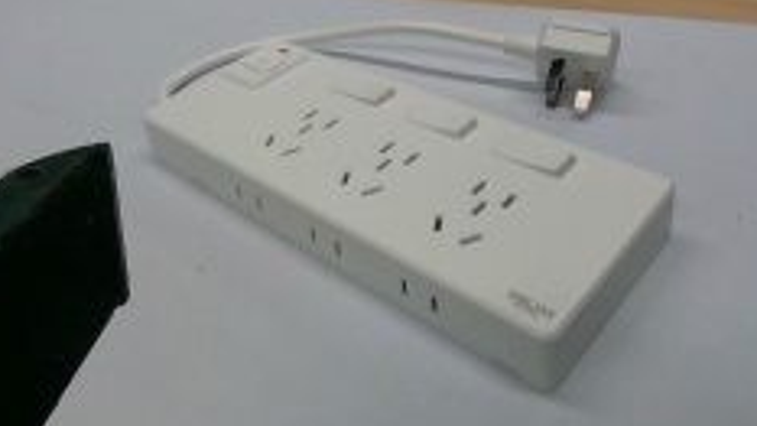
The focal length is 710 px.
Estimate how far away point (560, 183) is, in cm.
25.1
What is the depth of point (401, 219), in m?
0.243
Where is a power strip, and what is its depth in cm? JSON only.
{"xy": [485, 222], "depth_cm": 23.8}
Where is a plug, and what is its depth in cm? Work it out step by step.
Pixel: (576, 50)
Edges: (537, 62), (611, 74)
Size in the image = sqrt((611 - 537)^2 + (74 - 62)^2) = 75 px
Real size ≈ 3.4 cm
Distance from the camera = focal length * real size / size in the image = 710 * 3.4 / 75 = 32.2 cm
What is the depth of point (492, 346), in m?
0.215
